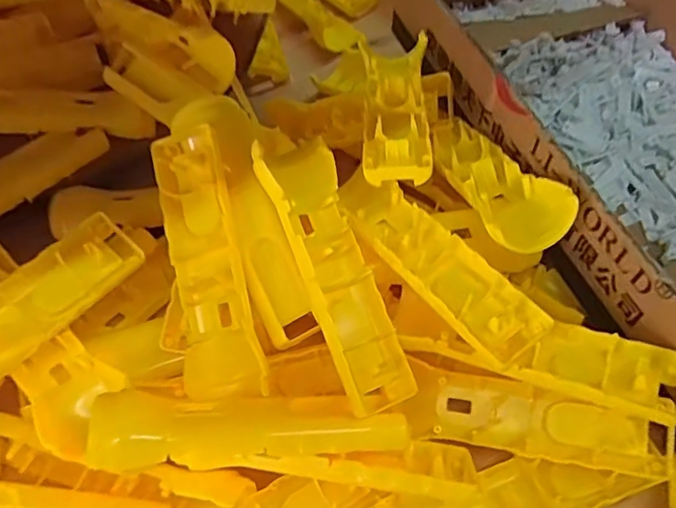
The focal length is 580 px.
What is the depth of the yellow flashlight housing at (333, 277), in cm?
33.0
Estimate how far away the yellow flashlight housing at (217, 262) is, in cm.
34.2
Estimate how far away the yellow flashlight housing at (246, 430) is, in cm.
30.5
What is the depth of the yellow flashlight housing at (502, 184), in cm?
38.0
